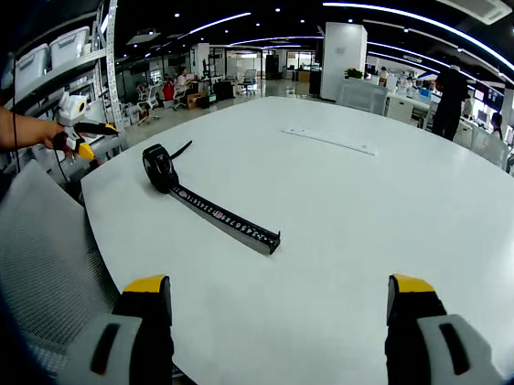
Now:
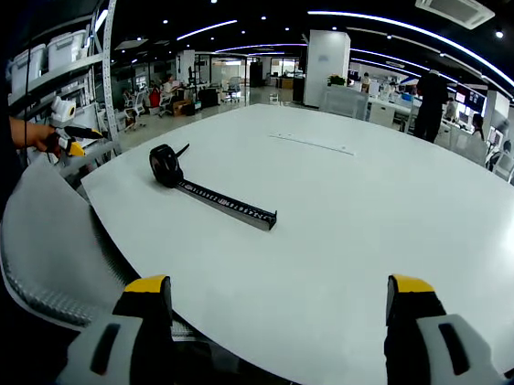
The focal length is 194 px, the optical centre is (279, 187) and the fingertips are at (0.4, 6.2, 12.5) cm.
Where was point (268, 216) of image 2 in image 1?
[270, 237]
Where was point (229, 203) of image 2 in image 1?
[224, 217]
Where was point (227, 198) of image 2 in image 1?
[223, 211]
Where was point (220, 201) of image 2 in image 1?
[215, 214]
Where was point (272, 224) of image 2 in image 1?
[274, 247]
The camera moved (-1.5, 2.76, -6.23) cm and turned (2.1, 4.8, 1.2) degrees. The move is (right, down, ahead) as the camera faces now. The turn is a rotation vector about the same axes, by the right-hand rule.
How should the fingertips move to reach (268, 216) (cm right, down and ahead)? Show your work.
Match in image 1: (270, 237)
Lens distortion: small
With the camera's turn undone = (270, 237) rotated by (-2.1, -4.8, -1.2) degrees = (255, 245)
Shift in y = 245 - 216 = 29 px
Pixels from centre = 245 - 187 = 58 px
Depth = (focal length * move down - pixels from centre * move ahead) / shift = (194 * 2.76 - 58 * (-6.23)) / 29 = (535.44 - (-361.34)) / 29 = 896.78 / 29 = 30.9 cm
Right of the camera = (x - centre x) * depth / focal length = (268 - 279) * 30.9 / 194 = -1.8 cm
Down from the camera = (y - centre y) * depth / focal length = (216 - 187) * 30.9 / 194 = 4.6 cm
Offset = (right, down, depth) - fingertips = (-1.8, 4.6, 30.9) - (0.4, 6.2, 12.5) = (-2.2, -1.6, 18.4) cm
Would closing now pinch that exact spot? no
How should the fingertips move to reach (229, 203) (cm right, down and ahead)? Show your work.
Match in image 1: (224, 217)
Lens distortion: small
With the camera's turn undone = (224, 217) rotated by (-2.1, -4.8, -1.2) degrees = (206, 227)
Shift in y = 227 - 203 = 24 px
Pixels from centre = 227 - 187 = 40 px
Depth = (focal length * move down - pixels from centre * move ahead) / shift = (194 * 2.76 - 40 * (-6.23)) / 24 = (535.44 - (-249.2)) / 24 = 784.64 / 24 = 32.7 cm
Right of the camera ~ -8.7 cm
Down from the camera ~ 2.8 cm
Offset = (right, down, depth) - fingertips = (-8.7, 2.8, 32.7) - (0.4, 6.2, 12.5) = (-9.1, -3.4, 20.2) cm
Would closing now pinch that exact spot? no
